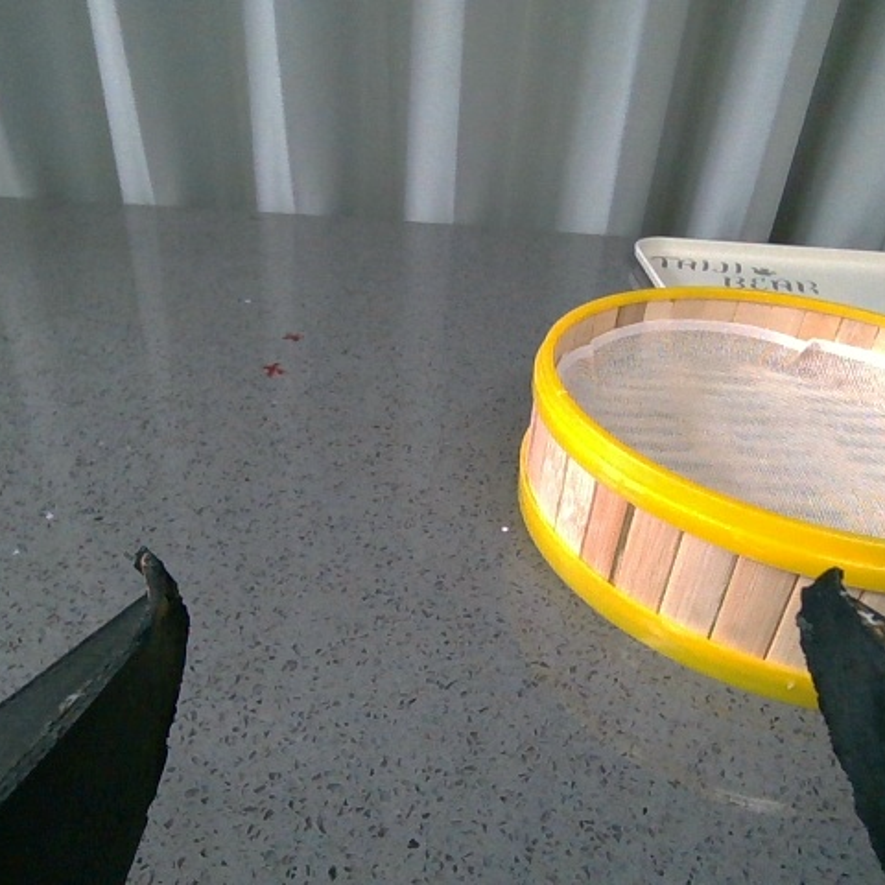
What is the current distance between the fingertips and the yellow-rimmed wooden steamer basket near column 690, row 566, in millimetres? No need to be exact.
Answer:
155
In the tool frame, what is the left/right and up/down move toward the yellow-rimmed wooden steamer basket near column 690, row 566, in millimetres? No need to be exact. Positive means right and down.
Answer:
(78, 80)
